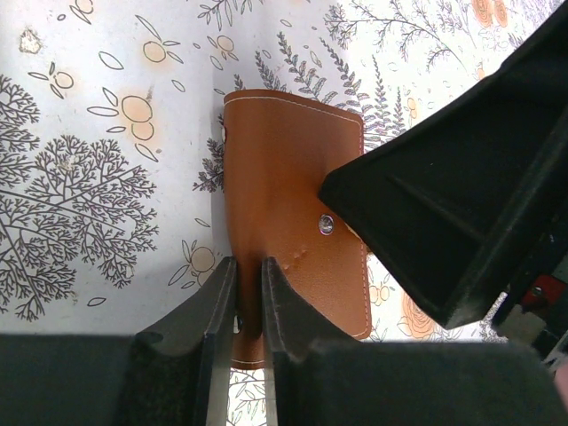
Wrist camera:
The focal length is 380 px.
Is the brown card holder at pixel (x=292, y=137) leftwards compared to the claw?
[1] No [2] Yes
1
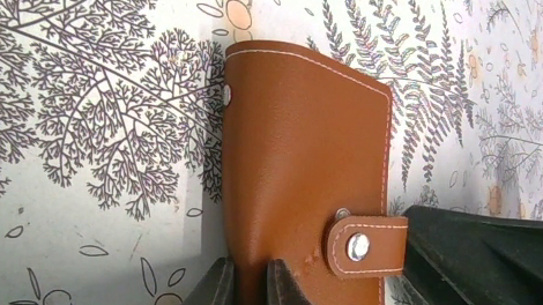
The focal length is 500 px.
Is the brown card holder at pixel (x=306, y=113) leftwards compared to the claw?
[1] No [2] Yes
1
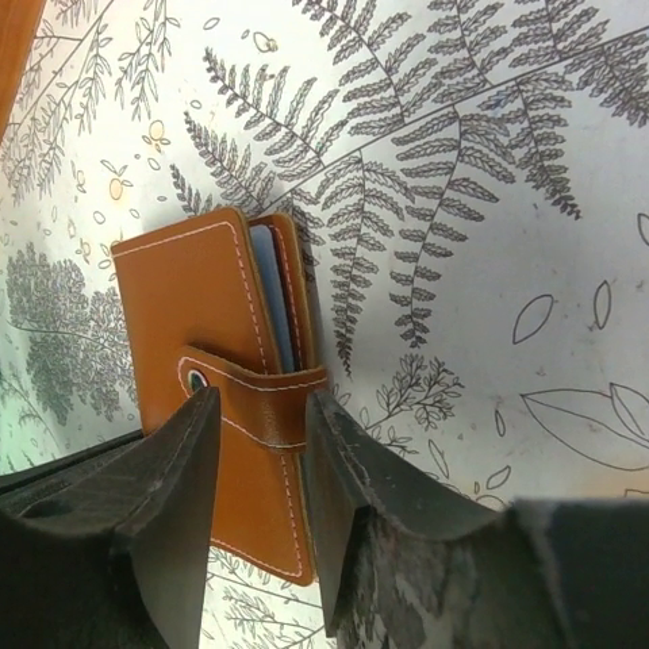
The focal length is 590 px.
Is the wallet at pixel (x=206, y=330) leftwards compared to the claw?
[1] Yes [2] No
1
